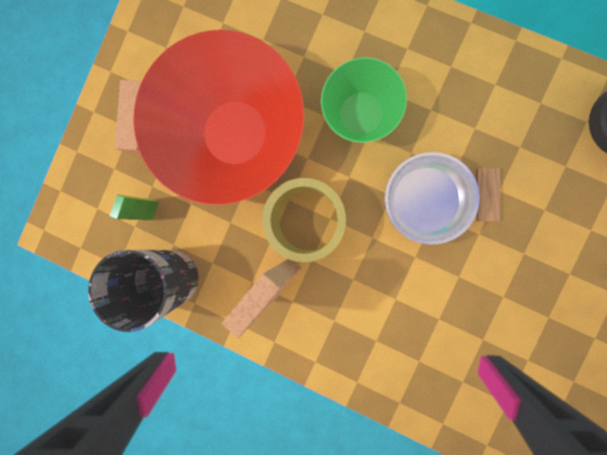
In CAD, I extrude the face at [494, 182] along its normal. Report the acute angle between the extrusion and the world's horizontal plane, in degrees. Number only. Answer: 90
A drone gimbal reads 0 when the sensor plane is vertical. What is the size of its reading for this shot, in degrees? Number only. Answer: 82
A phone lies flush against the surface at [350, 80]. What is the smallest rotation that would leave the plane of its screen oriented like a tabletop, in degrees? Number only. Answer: 63
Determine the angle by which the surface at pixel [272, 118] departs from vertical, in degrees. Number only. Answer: 47
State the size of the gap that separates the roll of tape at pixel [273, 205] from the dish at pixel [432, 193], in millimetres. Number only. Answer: 48
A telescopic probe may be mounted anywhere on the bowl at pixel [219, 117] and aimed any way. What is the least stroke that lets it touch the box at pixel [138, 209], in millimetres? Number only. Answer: 39
